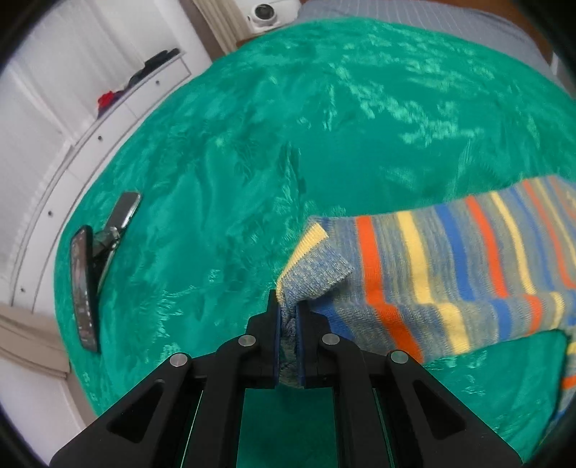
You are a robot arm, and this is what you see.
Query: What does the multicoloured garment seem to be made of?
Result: Knitted fabric, perhaps wool
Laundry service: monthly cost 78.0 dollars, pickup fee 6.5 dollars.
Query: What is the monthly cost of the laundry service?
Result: 78.0 dollars
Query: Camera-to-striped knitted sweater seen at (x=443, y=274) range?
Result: 8.1 centimetres.
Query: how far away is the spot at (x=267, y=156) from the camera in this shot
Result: 16.9 centimetres.
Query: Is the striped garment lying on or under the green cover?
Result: On
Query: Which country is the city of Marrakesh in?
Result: Marrakesh is in Morocco.
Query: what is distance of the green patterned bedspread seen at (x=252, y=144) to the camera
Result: 18.3 centimetres.
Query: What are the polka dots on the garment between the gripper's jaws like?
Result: The garment doesn't have polka dots; it has stripes.
